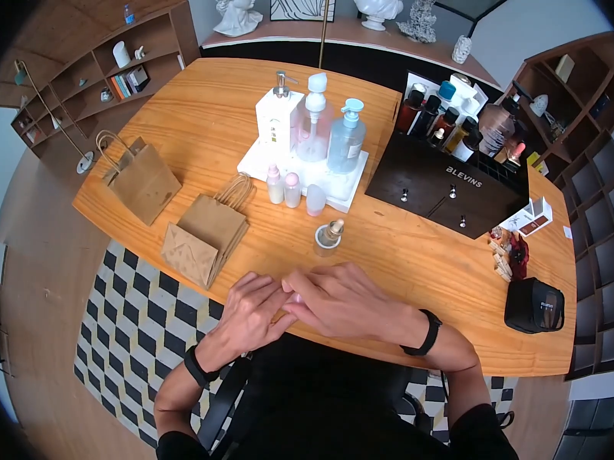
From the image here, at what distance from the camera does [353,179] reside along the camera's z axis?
481 millimetres

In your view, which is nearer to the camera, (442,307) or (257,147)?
(442,307)

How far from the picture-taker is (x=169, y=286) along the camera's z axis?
1108mm

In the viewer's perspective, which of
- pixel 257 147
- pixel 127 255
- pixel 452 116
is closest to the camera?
pixel 452 116

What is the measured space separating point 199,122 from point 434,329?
725 mm

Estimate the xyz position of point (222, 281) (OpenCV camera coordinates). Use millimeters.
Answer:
(-155, 94, 406)

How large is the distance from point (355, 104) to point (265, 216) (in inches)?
10.79

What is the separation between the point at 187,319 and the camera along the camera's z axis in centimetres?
104.7

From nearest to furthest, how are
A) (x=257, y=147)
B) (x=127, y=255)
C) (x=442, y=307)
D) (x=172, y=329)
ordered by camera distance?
1. (x=442, y=307)
2. (x=257, y=147)
3. (x=172, y=329)
4. (x=127, y=255)

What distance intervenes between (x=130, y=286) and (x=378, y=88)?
1.597 metres

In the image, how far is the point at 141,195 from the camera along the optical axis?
39.1 centimetres

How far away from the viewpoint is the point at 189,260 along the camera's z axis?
0.385 m

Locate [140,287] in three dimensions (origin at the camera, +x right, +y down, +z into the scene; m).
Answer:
(-0.979, 0.336, 1.090)

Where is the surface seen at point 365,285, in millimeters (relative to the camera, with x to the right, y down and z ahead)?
(67, 64, 259)

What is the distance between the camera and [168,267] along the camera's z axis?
0.415 m

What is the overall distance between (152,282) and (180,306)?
0.236 meters

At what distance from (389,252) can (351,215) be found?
0.108m

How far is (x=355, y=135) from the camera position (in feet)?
1.373

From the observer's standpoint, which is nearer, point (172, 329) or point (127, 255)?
point (172, 329)

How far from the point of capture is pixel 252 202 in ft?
1.560

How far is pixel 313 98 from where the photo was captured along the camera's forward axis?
37.3cm

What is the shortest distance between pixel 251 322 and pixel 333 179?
1.083 feet

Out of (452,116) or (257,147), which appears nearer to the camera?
(452,116)
